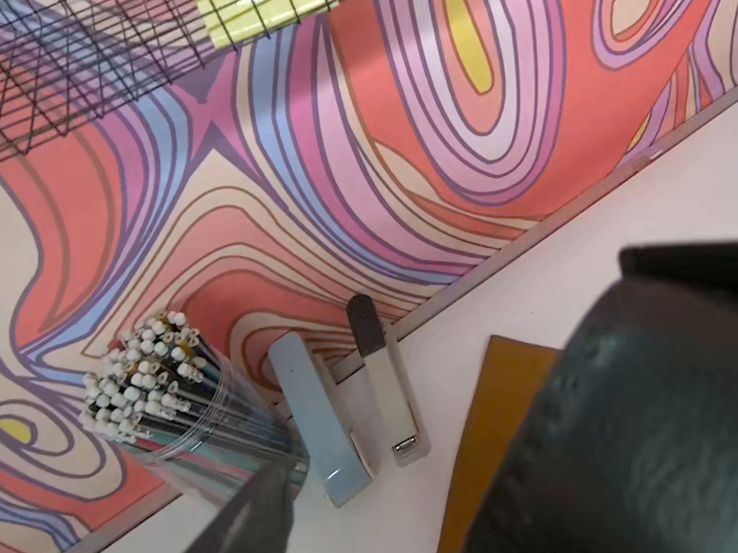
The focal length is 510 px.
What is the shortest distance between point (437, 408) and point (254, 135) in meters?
0.284

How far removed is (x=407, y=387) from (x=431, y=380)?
0.029 metres

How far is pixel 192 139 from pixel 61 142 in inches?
3.13

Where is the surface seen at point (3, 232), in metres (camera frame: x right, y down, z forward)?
(-0.243, -0.032, 0.392)

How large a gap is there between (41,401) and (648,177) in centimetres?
63.5

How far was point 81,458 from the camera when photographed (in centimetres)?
51.5

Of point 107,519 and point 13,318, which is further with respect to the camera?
point 107,519

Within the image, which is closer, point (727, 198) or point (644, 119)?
point (727, 198)

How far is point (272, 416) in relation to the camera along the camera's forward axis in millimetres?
473

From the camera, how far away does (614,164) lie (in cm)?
59.7

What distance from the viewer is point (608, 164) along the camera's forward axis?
23.41 inches

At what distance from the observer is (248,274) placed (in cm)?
48.8

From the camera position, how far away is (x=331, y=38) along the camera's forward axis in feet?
1.311

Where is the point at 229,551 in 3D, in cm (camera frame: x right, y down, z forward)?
(-1.9, 3.7, 8.5)

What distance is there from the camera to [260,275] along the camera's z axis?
492 millimetres

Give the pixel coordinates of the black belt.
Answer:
[668, 484]

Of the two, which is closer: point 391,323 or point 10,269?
point 10,269

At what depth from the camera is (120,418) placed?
368 mm
